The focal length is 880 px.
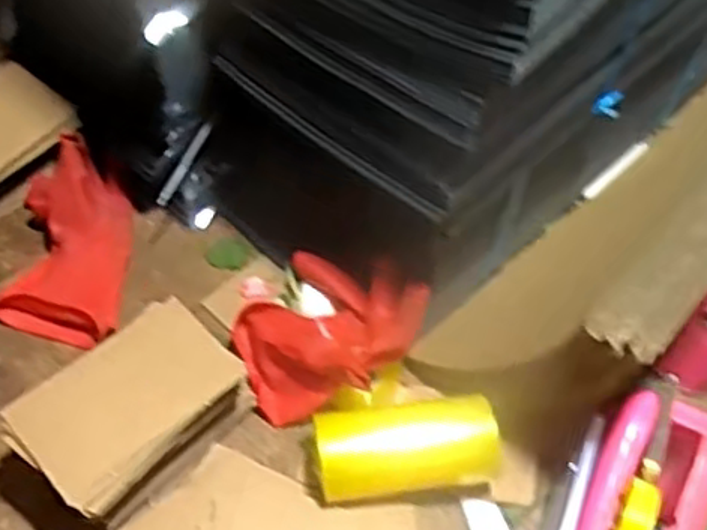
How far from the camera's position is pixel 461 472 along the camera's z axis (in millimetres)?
603

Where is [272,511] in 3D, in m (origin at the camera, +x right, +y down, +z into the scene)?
(-0.055, 0.166, 0.591)

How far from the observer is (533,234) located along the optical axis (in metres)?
0.748

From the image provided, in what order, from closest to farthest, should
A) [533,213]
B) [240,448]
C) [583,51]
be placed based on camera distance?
[583,51] → [240,448] → [533,213]

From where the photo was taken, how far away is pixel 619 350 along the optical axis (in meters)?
0.505

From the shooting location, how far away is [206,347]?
0.580 m

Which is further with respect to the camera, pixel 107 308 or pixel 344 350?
pixel 107 308

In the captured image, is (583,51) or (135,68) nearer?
(583,51)

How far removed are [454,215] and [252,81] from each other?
180 millimetres

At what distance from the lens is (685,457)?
1.857 feet

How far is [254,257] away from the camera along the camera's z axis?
0.745 meters

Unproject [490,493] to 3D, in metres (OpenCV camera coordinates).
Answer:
(0.094, 0.158, 0.619)

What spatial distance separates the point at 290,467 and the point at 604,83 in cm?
35.4

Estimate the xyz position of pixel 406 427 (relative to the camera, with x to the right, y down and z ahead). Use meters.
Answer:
(0.034, 0.109, 0.594)

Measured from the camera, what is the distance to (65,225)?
697mm

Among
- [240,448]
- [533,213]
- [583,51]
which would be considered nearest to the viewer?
[583,51]

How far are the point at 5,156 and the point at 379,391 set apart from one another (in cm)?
35.2

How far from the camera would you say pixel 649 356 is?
502 millimetres

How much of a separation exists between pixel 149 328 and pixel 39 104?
255 mm

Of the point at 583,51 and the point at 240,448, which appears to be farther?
the point at 240,448

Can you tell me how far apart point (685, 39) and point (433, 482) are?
412mm

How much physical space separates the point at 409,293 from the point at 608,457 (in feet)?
0.548

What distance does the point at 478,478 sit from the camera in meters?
0.606
